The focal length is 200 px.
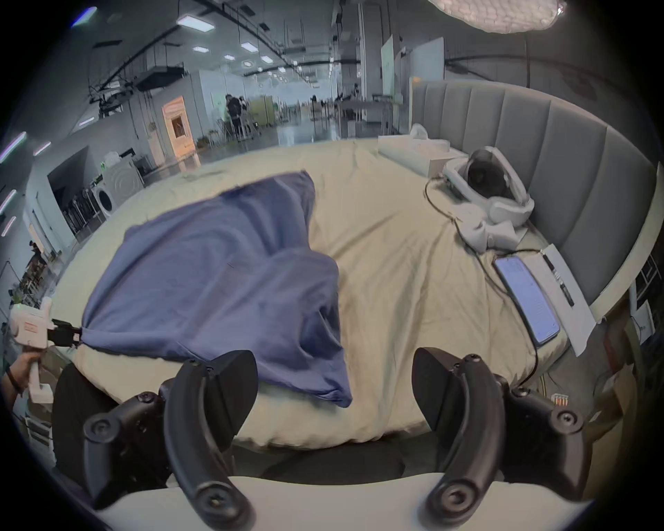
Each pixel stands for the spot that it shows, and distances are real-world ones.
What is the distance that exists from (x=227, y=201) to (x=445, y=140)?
810mm

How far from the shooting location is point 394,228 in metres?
0.33

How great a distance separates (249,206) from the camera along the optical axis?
0.40 m

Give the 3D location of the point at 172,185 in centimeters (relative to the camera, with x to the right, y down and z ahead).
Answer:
(-77.2, -39.0, 69.5)

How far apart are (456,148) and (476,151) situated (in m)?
0.27

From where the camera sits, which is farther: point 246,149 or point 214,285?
point 246,149

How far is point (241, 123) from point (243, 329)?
21.506ft

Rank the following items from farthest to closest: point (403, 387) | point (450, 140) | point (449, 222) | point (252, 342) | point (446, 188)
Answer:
point (450, 140) > point (446, 188) > point (449, 222) > point (252, 342) > point (403, 387)

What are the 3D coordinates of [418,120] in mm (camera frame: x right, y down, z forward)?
(430, -719, 743)

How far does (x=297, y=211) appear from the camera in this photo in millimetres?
330

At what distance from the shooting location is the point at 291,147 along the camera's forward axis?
2.759 ft

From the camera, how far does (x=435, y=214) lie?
1.177 ft

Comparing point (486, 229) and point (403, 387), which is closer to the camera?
point (403, 387)

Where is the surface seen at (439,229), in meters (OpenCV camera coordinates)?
(0.195, -0.066, 0.322)

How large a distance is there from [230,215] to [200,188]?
1.086 ft

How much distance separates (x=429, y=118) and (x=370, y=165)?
0.47m

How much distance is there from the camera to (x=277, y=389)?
0.528 ft

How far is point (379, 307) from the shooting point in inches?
8.74

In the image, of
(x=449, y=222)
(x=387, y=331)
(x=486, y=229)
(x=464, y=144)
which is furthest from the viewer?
(x=464, y=144)

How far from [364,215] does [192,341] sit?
339 millimetres

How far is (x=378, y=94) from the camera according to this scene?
2541 mm

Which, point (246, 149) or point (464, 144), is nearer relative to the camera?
point (464, 144)

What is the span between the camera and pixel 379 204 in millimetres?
386
